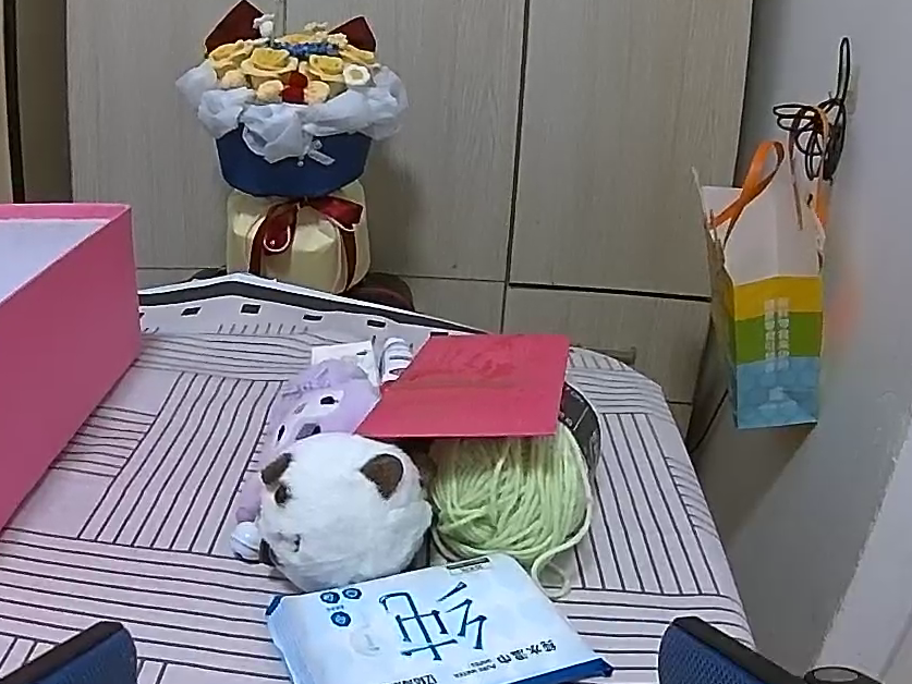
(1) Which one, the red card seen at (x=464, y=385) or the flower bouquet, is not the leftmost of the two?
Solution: the red card
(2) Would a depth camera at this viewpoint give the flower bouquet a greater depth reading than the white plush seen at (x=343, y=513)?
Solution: yes
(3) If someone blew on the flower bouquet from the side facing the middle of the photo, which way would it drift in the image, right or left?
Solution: left
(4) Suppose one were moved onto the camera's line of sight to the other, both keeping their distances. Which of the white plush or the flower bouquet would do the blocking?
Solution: the white plush
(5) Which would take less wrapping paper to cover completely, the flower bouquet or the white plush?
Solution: the white plush
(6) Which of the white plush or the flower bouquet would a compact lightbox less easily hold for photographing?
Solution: the flower bouquet
